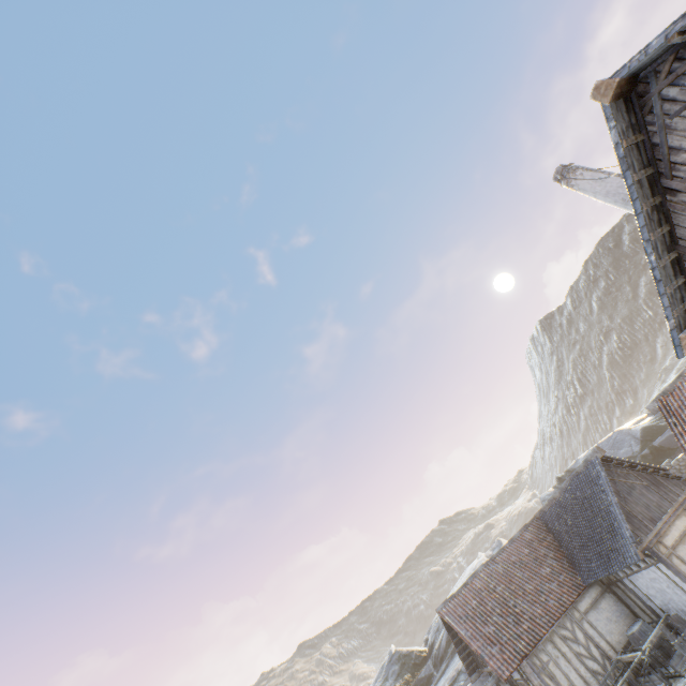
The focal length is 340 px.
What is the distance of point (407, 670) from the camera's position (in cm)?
3022

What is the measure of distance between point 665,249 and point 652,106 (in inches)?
88.7

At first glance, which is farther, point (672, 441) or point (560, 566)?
point (672, 441)

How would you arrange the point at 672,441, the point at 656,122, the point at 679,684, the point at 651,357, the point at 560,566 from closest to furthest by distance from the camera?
the point at 656,122, the point at 679,684, the point at 560,566, the point at 672,441, the point at 651,357

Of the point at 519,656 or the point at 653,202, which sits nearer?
the point at 653,202

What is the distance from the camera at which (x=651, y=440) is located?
27438 millimetres

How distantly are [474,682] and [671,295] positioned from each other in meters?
21.1

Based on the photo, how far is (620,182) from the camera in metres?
10.5

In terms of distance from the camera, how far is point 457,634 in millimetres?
17266

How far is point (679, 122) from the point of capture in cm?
525

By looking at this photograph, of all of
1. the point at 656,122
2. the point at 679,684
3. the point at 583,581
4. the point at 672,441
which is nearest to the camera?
the point at 656,122

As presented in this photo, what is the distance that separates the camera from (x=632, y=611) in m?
14.4

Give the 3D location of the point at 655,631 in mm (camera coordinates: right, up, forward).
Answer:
(11344, -10488, 12453)

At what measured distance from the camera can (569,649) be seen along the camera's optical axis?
45.0ft

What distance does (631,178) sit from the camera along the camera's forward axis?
5.50 meters

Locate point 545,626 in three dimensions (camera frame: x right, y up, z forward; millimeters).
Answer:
(8339, -11701, 14156)

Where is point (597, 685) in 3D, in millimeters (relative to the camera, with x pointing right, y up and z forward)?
(9608, -12925, 12945)

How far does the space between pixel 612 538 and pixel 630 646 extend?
15.0 ft

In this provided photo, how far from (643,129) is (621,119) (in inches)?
20.5

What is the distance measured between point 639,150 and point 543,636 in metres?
17.5

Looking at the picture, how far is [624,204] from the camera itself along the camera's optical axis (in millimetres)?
10492

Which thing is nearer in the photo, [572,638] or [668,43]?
[668,43]

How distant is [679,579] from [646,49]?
1623cm
